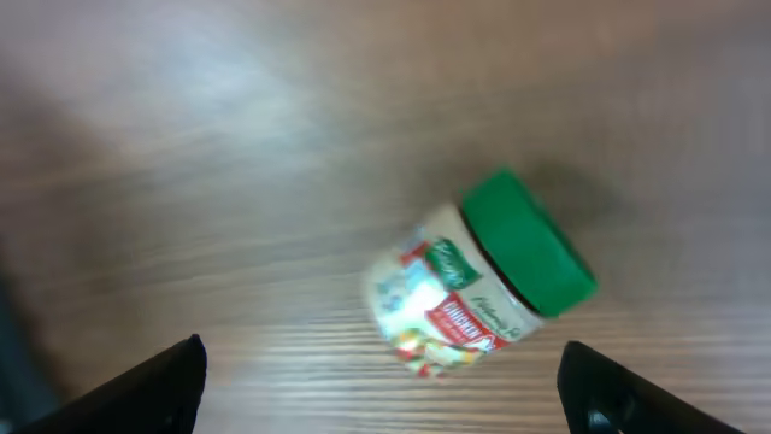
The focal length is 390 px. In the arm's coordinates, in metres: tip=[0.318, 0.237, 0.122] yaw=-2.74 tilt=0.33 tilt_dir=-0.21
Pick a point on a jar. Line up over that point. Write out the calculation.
Jar: at (486, 275)
Where the gripper would land: (423, 271)
Offset right in the picture ≈ 0.024 m
Offset up in the picture ≈ 0.002 m
Picture right, in the arm's axes = (cos(yaw), sin(yaw)) = (cos(-2.74), sin(-2.74)) = (-0.920, -0.391)
Picture up, in the arm's axes = (-sin(yaw), cos(yaw)) = (0.391, -0.920)
Move = offset right × picture right + offset up × picture up = 0.024 × (-0.920, -0.391) + 0.002 × (0.391, -0.920) = (-0.021, -0.011) m
Target = tip + move = (0.318, 0.237) + (-0.021, -0.011) = (0.297, 0.226) m
Distance to move = √((-0.021)² + (-0.011)²) = 0.024 m
Lined up to begin with (within 0.02 m)? 0.024 ≥ 0.02, so no
